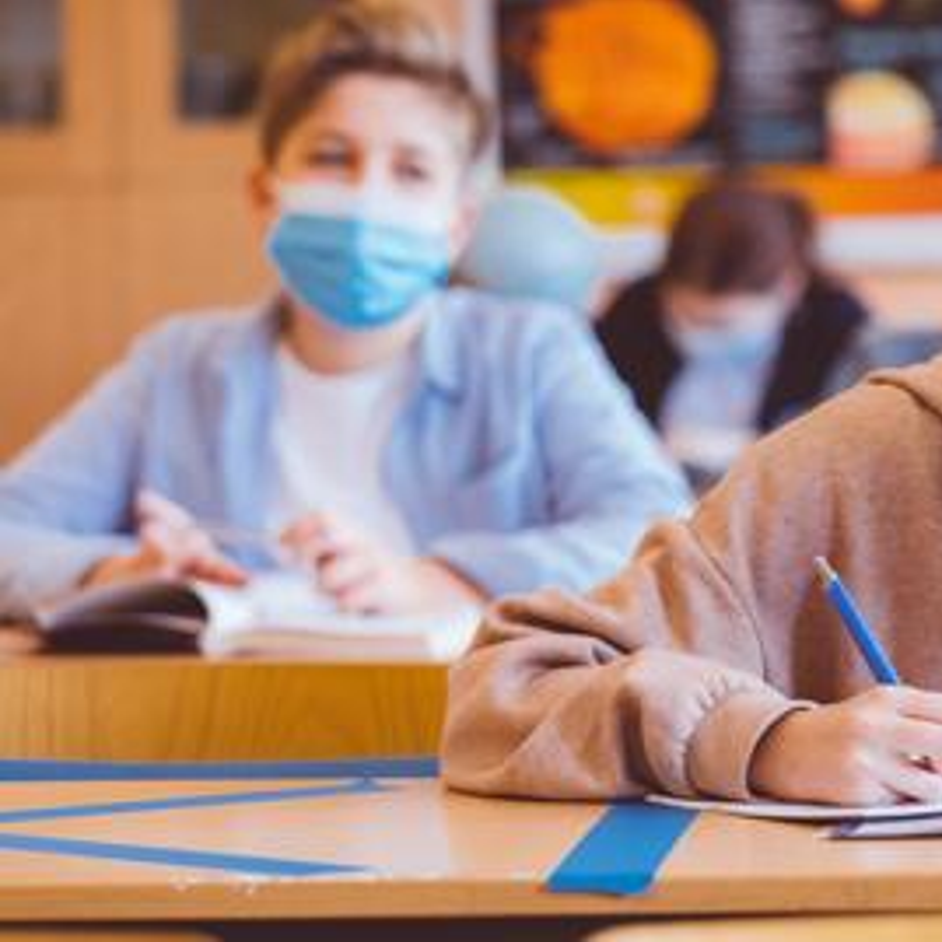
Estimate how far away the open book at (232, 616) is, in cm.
225.9
